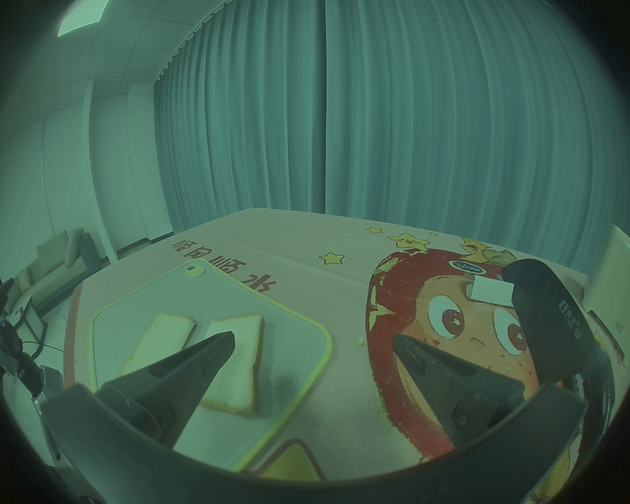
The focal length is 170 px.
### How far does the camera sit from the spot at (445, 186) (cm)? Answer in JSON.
{"estimate_cm": 65.0}

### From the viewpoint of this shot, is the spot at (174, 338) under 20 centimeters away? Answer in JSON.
{"estimate": true}

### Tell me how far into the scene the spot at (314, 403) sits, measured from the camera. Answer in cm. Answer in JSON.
{"estimate_cm": 8.6}

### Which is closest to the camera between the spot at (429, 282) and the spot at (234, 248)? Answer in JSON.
{"estimate": "spot at (429, 282)"}

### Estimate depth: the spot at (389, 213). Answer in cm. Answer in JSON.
{"estimate_cm": 85.6}

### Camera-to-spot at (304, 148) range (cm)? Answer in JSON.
{"estimate_cm": 88.8}

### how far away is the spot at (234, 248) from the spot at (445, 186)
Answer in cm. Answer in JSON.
{"estimate_cm": 89.2}

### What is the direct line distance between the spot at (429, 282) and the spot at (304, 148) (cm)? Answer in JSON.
{"estimate_cm": 96.6}

